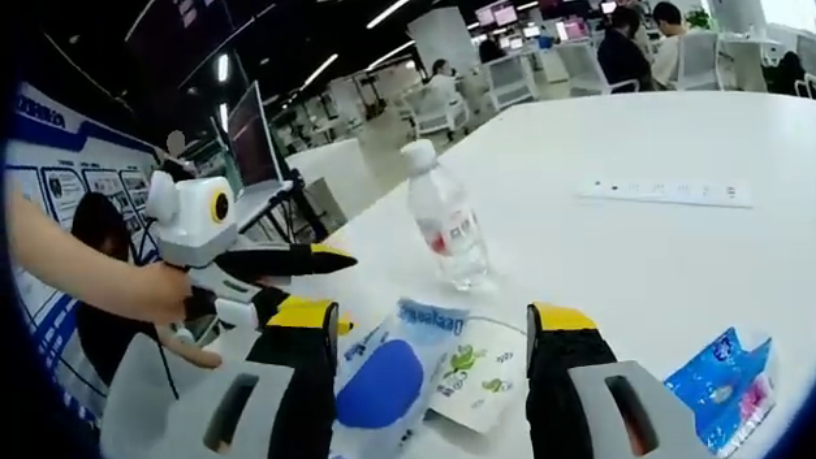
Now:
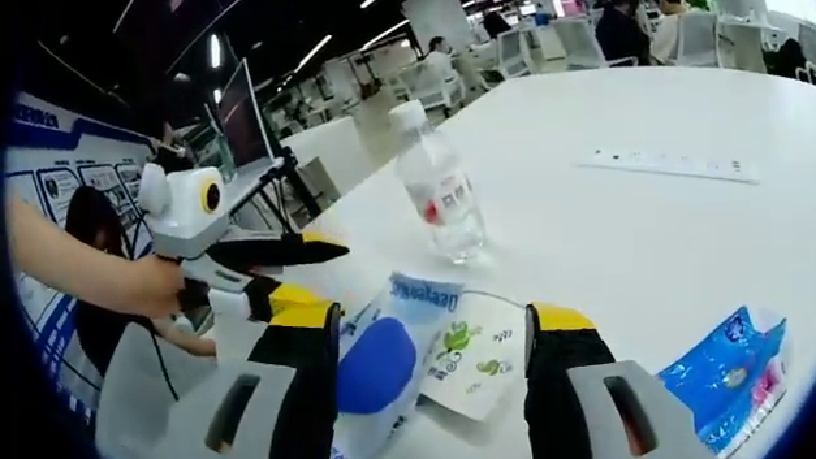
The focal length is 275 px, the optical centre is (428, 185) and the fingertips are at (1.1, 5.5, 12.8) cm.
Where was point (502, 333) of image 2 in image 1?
[504, 355]
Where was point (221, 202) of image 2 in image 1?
[230, 211]
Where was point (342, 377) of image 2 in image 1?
[352, 394]
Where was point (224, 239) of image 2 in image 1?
[232, 249]
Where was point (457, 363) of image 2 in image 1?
[463, 381]
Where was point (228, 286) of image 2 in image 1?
[236, 296]
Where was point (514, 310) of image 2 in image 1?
[515, 333]
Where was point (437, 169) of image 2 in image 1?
[446, 204]
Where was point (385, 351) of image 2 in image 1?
[394, 370]
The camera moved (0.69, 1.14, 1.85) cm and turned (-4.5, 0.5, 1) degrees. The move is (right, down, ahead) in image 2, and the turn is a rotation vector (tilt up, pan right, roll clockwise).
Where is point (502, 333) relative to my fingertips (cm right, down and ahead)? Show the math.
Match in image 1: (504, 355)
Lens distortion: too large to triangulate
Depth ≈ 14.3 cm
Right of the camera ≈ 4.4 cm
Down from the camera ≈ 8.9 cm
From the fingertips = (right, down, depth) − fingertips = (4.4, 8.9, 14.3) − (1.1, 5.5, 12.8) = (3.3, 3.4, 1.5) cm
Between the fingers? no
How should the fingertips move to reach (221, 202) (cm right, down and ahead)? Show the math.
Match in image 1: (230, 211)
Lens distortion: too large to triangulate
Depth ≈ 19.1 cm
Right of the camera ≈ -18.2 cm
Down from the camera ≈ 1.5 cm
From the fingertips = (right, down, depth) − fingertips = (-18.2, 1.5, 19.1) − (1.1, 5.5, 12.8) = (-19.3, -4.0, 6.3) cm
Between the fingers? no
